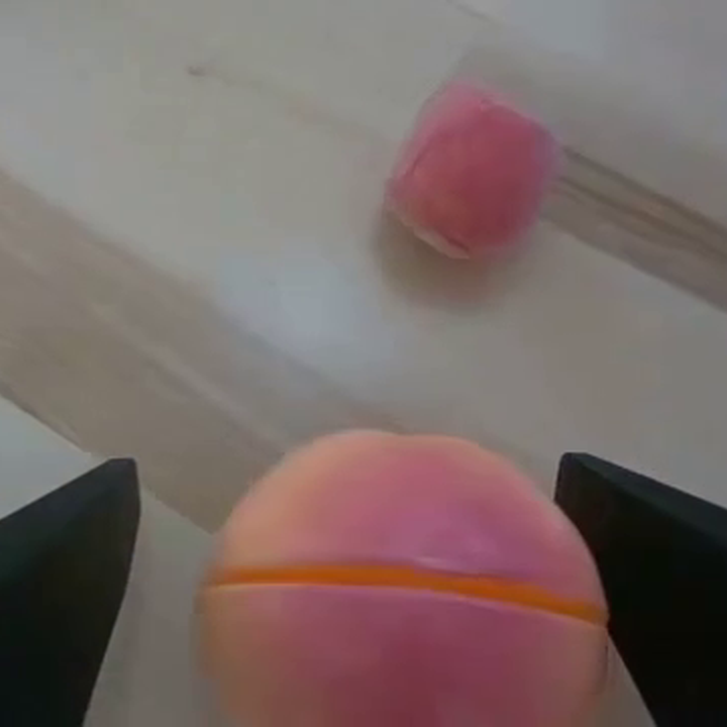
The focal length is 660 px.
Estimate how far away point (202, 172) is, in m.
0.14
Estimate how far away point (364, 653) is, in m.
0.07
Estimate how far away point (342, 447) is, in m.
0.09
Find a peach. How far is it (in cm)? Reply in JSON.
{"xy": [404, 576], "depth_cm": 7.2}
